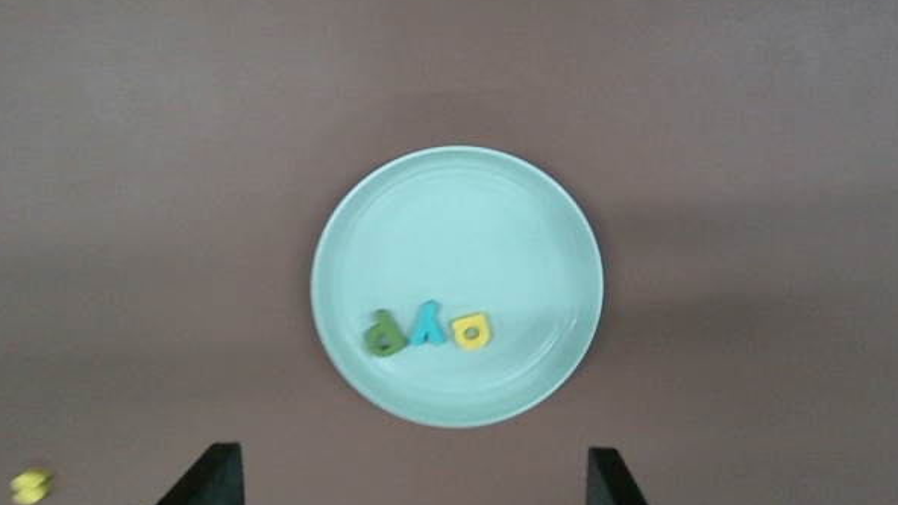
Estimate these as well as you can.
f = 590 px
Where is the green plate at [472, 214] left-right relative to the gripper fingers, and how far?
I'd say 2 cm right.

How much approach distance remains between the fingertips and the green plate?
25 cm in the pointing direction.

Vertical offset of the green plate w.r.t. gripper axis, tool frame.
Should be 5 cm up.

